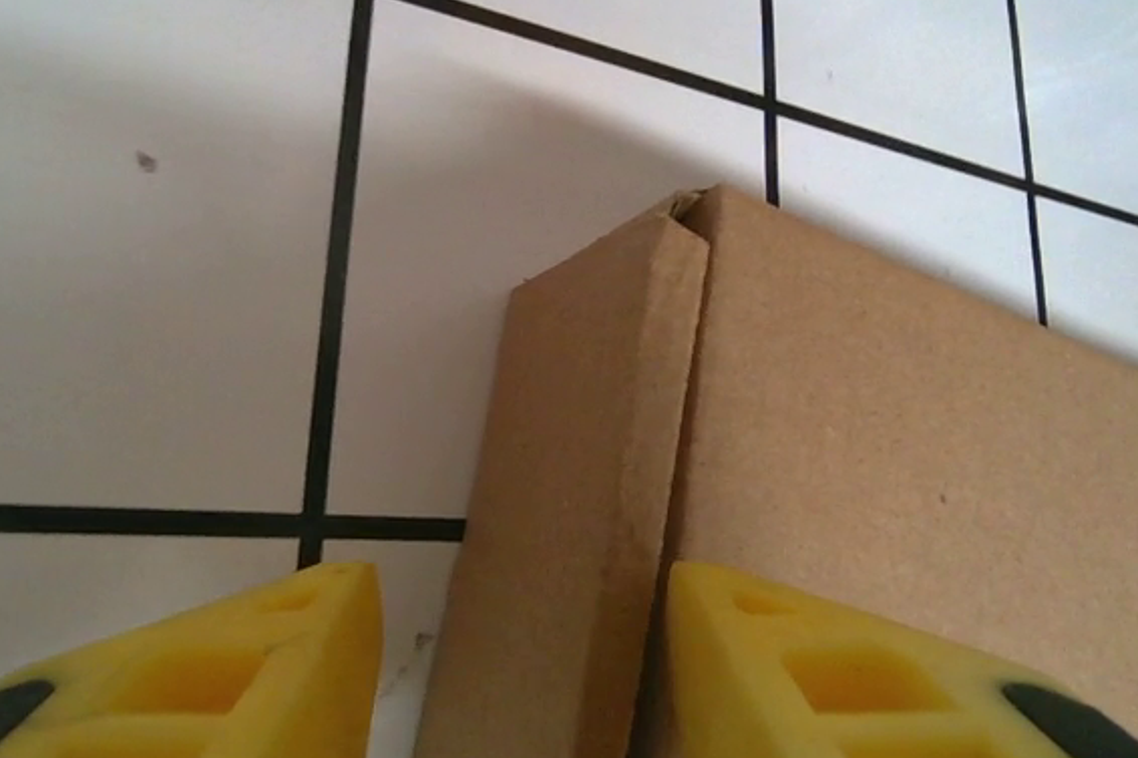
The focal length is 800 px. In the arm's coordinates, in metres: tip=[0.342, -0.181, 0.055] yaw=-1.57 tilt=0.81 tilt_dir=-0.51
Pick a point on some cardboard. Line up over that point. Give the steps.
Cardboard: at (535, 678)
Where the gripper would land: (396, 566)
Gap right in the picture ≈ 0.006 m
Gap up in the picture ≈ -0.011 m
Picture right, in the arm's axes = (cos(yaw), sin(yaw)) = (cos(-1.57), sin(-1.57)) = (0.001, -1.000)
Picture up, in the arm's axes = (-sin(yaw), cos(yaw)) = (1.000, 0.001)
Move = gap right × picture right + gap up × picture up = 0.006 × (0.001, -1.000) + (-0.011) × (1.000, 0.001) = (-0.011, -0.006) m
Target = tip + move = (0.342, -0.181) + (-0.011, -0.006) = (0.331, -0.187) m
Length of the move = √((-0.011)² + (-0.006)²) = 0.013 m
Lined up already (within 0.02 m)? 0.013 < 0.02, so yes
